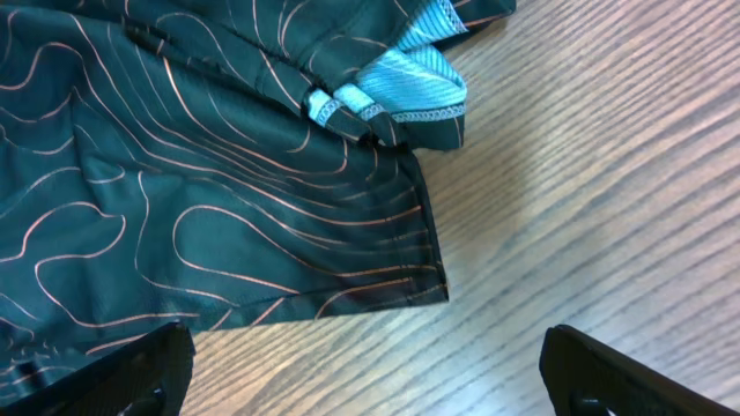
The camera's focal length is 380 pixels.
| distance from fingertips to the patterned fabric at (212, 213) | 13.8 centimeters |
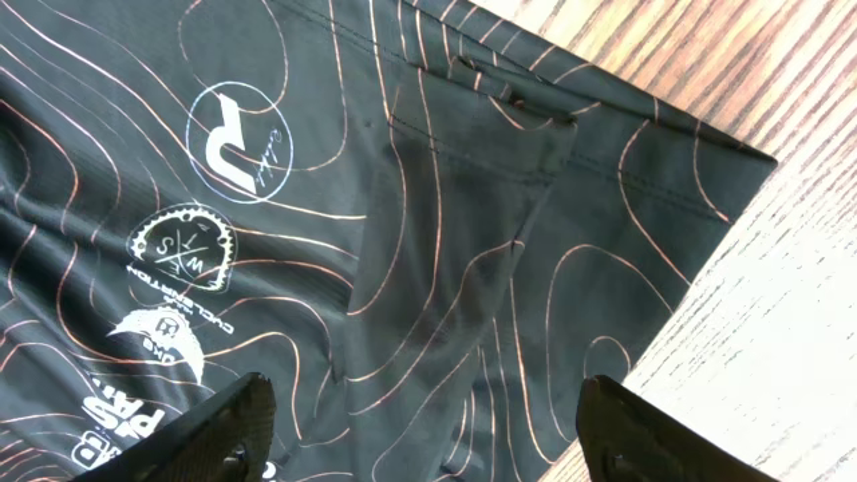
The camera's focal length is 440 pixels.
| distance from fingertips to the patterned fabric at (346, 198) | 8.7 centimeters |
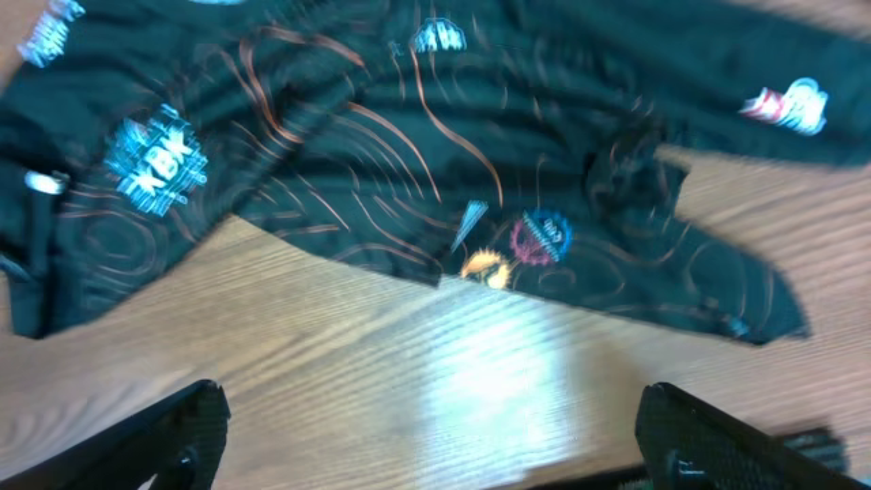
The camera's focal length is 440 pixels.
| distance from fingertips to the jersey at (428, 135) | 24.4 centimeters |
